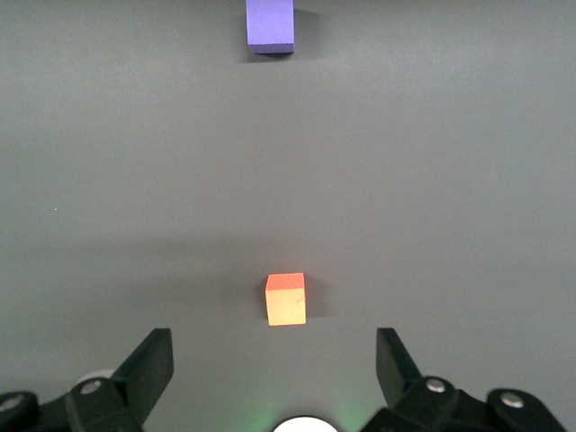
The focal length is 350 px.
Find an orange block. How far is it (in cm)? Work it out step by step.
Location: (284, 288)
Endpoints: (284, 273), (287, 324)
Size in pixels = √((287 - 284)² + (324 - 273)²) = 51 px
Physical size ≈ 8.3 cm
Distance from the camera = focal length × physical size / size in pixels = 350 × 8.3 / 51 = 57.0 cm
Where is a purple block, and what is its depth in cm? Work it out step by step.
Location: (268, 17)
Endpoints: (246, 27), (292, 25)
Size in pixels = √((292 - 246)² + (27 - 25)²) = 46 px
Physical size ≈ 6.0 cm
Distance from the camera = focal length × physical size / size in pixels = 350 × 6.0 / 46 = 45.7 cm
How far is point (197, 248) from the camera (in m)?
0.60
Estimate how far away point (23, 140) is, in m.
0.56
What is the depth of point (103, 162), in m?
0.57
